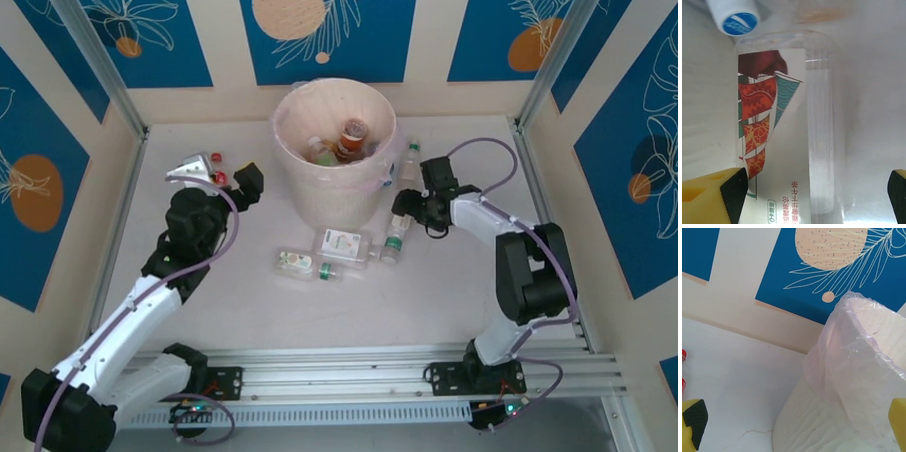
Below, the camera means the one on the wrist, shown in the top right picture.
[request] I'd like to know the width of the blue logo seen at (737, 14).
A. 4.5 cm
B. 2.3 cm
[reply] B
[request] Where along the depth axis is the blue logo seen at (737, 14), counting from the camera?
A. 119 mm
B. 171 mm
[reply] A
